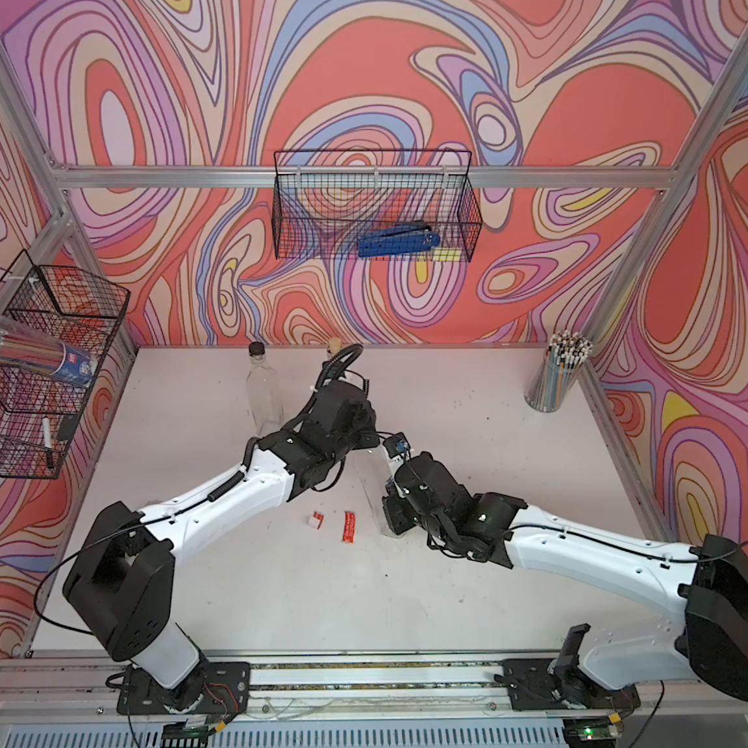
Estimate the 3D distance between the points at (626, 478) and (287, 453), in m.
0.799
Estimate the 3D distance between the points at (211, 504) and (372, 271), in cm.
75.8
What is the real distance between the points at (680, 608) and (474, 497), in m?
0.249
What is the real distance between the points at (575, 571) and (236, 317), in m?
0.935
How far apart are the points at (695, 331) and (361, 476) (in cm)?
68.3
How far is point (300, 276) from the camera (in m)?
1.107
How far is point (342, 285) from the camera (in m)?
1.132
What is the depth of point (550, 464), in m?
1.021
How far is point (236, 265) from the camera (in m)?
1.089
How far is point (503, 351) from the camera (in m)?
1.261
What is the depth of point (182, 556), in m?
0.463
